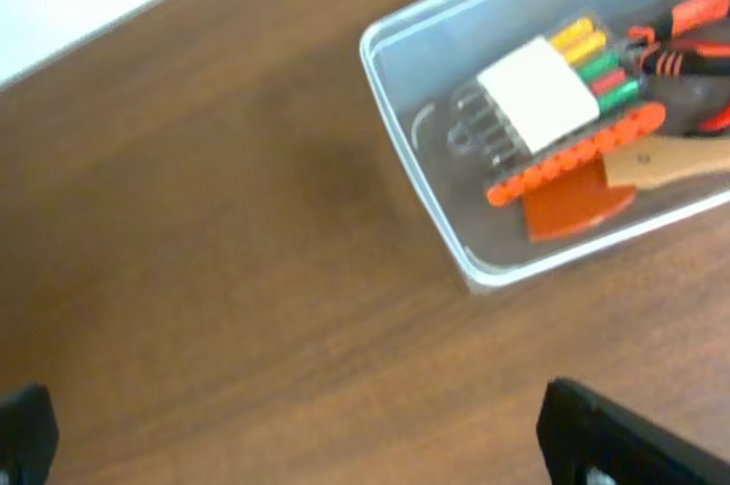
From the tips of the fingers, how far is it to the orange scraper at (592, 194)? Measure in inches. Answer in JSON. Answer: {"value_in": 13.0}
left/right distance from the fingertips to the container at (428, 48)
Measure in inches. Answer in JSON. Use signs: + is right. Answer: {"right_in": 3.5}
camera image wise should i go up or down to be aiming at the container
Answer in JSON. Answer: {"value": "up"}
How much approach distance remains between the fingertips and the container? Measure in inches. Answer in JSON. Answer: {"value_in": 12.1}
